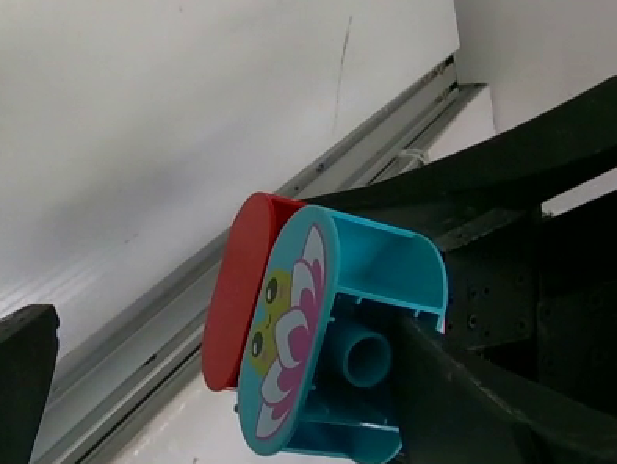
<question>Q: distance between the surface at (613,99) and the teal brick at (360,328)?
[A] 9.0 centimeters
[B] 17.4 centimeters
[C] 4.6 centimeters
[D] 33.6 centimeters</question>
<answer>A</answer>
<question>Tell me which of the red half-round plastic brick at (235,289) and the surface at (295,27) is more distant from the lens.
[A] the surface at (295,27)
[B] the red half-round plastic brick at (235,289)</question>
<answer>A</answer>
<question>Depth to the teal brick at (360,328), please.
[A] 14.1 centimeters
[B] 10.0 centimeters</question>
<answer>A</answer>
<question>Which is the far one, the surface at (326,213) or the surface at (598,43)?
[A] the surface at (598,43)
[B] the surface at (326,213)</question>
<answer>A</answer>
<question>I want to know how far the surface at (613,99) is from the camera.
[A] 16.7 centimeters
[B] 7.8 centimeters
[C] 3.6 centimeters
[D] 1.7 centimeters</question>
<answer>A</answer>
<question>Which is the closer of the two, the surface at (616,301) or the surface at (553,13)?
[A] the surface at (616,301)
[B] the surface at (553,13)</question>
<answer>A</answer>
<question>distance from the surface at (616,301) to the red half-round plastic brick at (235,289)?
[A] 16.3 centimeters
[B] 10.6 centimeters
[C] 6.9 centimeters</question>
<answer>B</answer>
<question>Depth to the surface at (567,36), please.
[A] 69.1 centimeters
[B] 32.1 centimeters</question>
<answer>A</answer>
